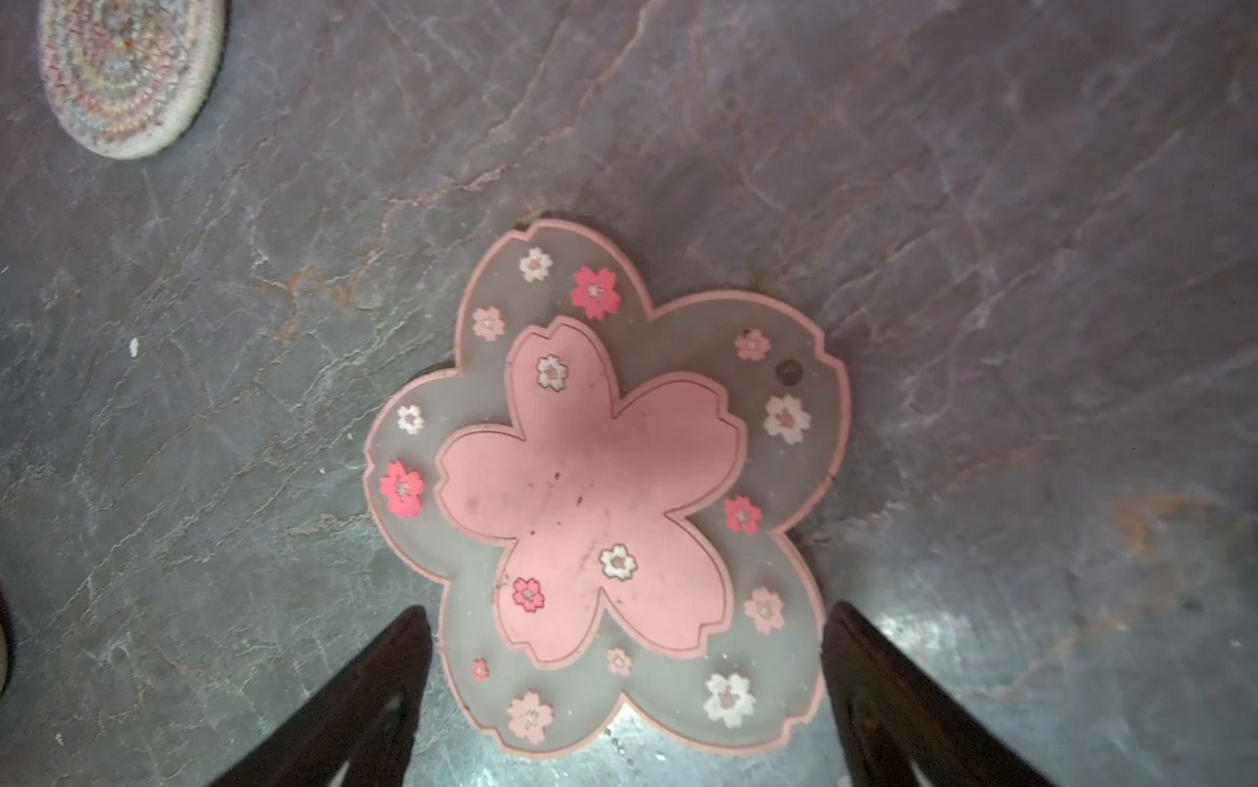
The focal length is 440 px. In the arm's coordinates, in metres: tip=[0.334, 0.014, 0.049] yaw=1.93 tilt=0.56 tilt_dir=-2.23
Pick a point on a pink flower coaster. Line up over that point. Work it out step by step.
Pink flower coaster: pixel (598, 490)
Going straight down, the gripper lands at: (654, 568)
Error right in the picture ≈ -0.017 m
Error up in the picture ≈ 0.020 m
Picture right, in the arm's axes = (cos(yaw), sin(yaw)) = (cos(1.93), sin(1.93)) = (-0.352, 0.936)
Picture up, in the arm's axes = (-sin(yaw), cos(yaw)) = (-0.936, -0.352)
Move = error right · picture right + error up · picture up = -0.017 · (-0.352, 0.936) + 0.020 · (-0.936, -0.352) = (-0.013, -0.023) m
New position = tip + move = (0.334, 0.014) + (-0.013, -0.023) = (0.321, -0.009) m
Length of the move = √((-0.013)² + (-0.023)²) = 0.026 m
Lined up already (within 0.02 m)? 0.026 ≥ 0.02, so no
